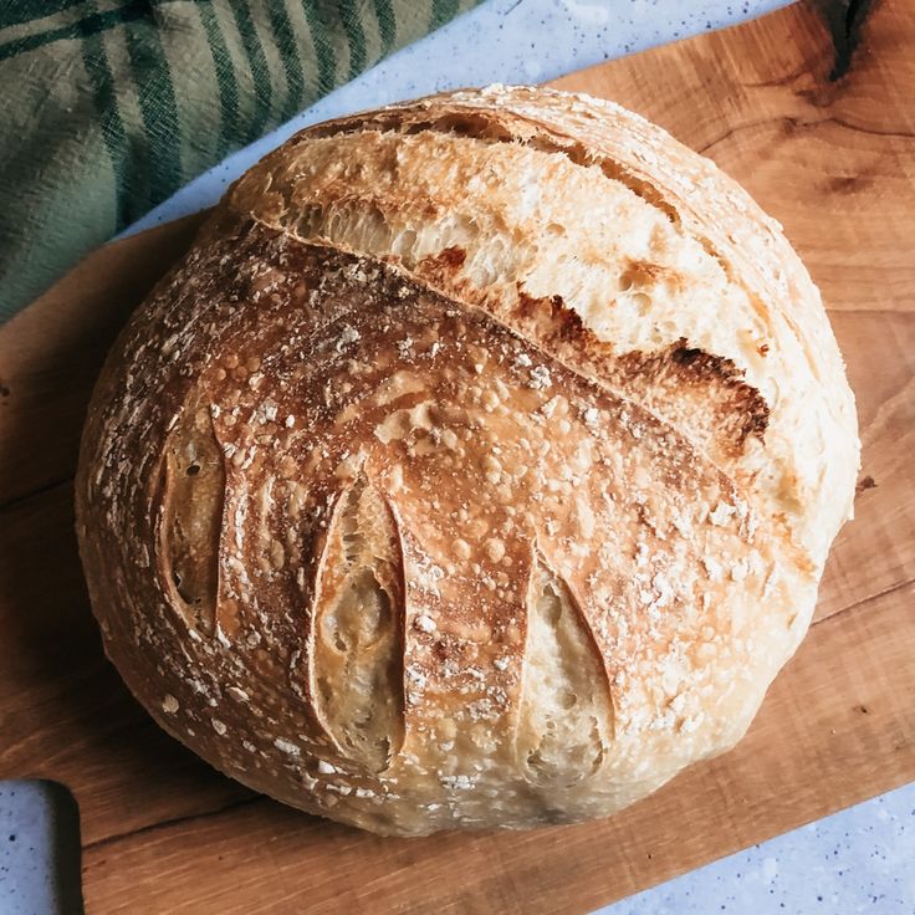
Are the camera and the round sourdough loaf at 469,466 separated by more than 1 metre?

no

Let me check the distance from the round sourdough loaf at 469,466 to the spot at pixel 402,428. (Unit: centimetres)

Somewhere around 2.2 centimetres.

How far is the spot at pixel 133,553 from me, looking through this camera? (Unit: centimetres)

Roughly 46.8 centimetres from the viewpoint.

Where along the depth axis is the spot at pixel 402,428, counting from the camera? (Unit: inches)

17.6 inches from the camera.

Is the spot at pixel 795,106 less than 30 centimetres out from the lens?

no

